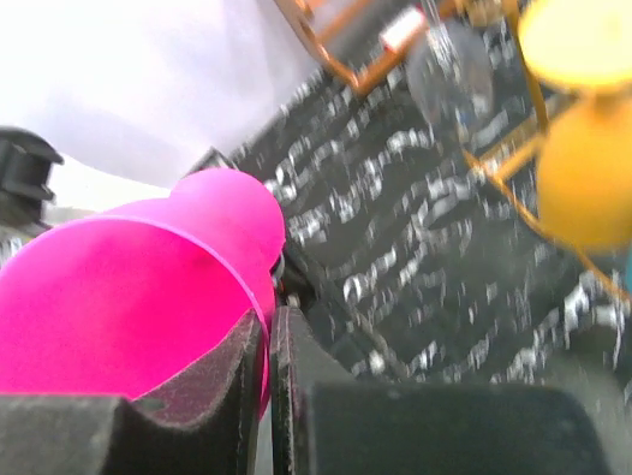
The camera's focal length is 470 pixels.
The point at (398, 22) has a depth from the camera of 30.0 inches.
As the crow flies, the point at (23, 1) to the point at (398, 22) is 21.1 inches.
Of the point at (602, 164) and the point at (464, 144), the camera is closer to the point at (602, 164).
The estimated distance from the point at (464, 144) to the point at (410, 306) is 8.9 inches.
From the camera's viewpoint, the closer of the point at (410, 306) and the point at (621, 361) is the point at (621, 361).
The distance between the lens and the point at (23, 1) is 24.5 inches.
